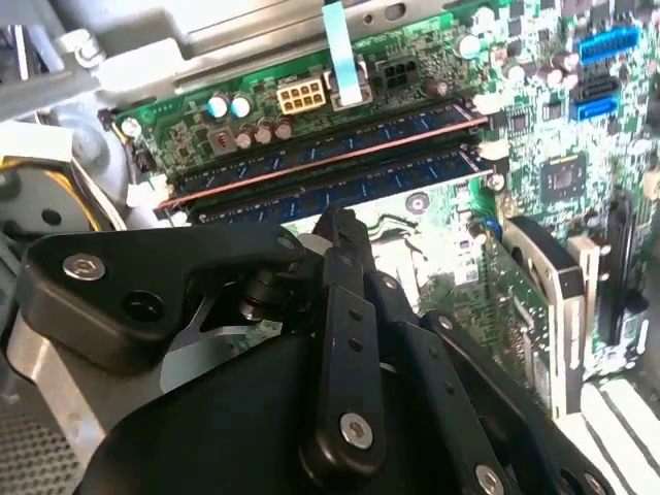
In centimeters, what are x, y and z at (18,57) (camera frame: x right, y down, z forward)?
(-12.5, -7.6, 16.3)

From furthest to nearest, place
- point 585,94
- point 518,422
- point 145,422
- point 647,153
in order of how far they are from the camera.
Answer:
point 647,153
point 585,94
point 518,422
point 145,422

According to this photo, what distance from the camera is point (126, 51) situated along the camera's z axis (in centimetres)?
18.1

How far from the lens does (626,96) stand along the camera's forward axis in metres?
0.180

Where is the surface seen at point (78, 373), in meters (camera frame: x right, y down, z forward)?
(-0.039, 0.020, 0.063)

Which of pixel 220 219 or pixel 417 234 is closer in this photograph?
pixel 220 219

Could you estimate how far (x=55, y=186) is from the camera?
0.682 feet

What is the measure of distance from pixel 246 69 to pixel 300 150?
0.146ft

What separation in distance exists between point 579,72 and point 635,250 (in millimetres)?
110

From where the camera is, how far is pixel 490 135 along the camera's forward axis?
0.606 ft

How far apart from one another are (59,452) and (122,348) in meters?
0.122

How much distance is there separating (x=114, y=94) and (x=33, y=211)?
86 mm

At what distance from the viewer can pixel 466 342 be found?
0.108m

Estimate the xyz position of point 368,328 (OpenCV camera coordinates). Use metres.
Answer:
(0.009, 0.018, 0.088)

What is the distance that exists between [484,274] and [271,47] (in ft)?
0.530

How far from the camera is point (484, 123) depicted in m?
0.170

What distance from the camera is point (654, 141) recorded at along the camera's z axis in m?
0.191

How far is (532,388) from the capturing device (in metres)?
0.200

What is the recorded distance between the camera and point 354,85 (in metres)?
0.156

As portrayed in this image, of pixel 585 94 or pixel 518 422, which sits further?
pixel 585 94

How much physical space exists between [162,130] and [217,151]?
28 mm

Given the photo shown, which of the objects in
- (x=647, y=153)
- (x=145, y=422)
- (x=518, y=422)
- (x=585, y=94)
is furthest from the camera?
(x=647, y=153)

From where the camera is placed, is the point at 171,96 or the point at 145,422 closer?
the point at 145,422
